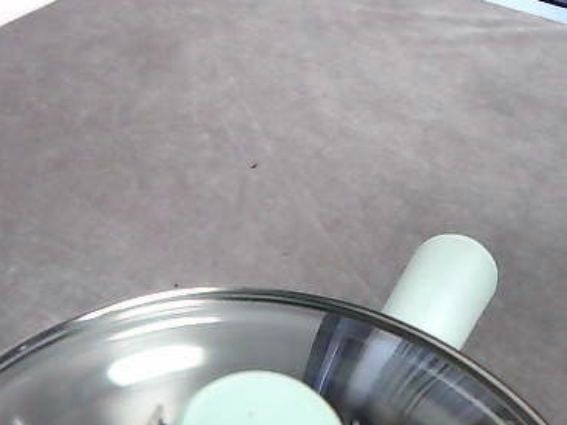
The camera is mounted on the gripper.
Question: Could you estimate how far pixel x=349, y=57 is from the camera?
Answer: 24.6in

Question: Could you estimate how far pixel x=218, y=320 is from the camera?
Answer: 7.3in

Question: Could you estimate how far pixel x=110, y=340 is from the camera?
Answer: 6.9in

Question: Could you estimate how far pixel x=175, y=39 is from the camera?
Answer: 24.7in

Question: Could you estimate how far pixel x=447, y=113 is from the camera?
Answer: 22.2in

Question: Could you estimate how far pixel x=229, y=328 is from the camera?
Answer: 7.3in

